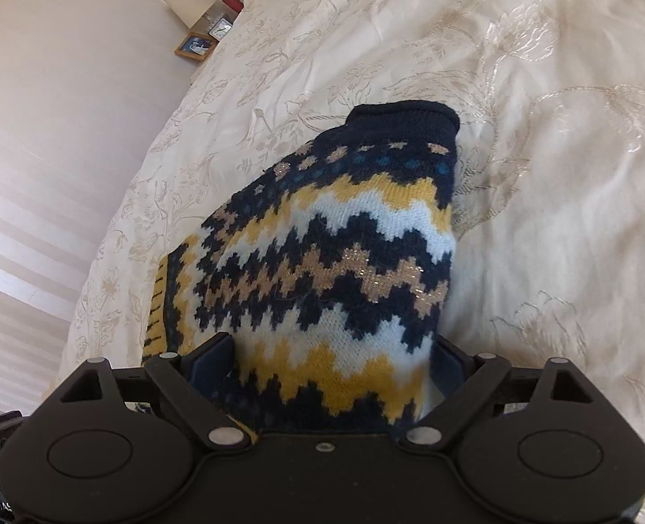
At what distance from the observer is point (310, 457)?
0.170 ft

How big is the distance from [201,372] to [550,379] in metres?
0.105

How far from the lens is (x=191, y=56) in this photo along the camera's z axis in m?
1.385

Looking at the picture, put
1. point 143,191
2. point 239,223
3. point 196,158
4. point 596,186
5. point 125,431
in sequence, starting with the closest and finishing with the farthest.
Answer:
1. point 125,431
2. point 596,186
3. point 239,223
4. point 196,158
5. point 143,191

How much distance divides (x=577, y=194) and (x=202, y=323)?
192mm

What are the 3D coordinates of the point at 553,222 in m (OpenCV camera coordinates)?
(0.090, -0.015, 0.107)

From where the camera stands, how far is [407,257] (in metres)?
0.109

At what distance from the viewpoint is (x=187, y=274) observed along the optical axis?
20.9 cm

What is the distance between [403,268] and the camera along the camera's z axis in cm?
10.8

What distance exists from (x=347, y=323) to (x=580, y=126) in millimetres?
132

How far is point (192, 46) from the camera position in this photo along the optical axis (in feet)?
4.525

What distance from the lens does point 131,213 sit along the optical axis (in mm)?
511

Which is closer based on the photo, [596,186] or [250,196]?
[596,186]

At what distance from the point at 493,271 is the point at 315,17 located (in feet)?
1.361

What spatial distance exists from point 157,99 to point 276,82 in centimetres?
143.3

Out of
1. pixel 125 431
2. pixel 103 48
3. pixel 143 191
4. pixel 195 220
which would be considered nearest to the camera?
pixel 125 431

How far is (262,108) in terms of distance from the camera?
0.968 ft

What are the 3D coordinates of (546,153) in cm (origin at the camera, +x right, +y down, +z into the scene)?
(9.7, -4.7, 11.5)

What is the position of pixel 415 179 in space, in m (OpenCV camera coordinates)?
(0.035, -0.031, 0.120)

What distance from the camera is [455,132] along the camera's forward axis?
5.42 inches

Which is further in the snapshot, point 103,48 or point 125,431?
point 103,48

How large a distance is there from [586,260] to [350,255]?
88mm

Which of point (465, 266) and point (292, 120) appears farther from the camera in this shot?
point (292, 120)
